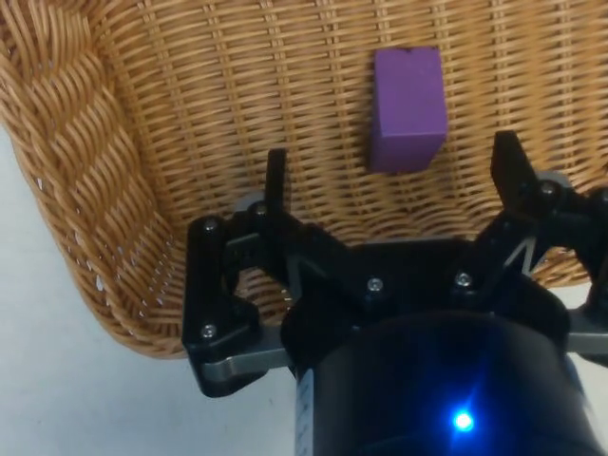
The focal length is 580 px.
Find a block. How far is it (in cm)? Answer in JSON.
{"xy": [410, 114], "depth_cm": 25.4}
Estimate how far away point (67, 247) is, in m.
0.250
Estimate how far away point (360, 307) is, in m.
0.134
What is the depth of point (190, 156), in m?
0.290
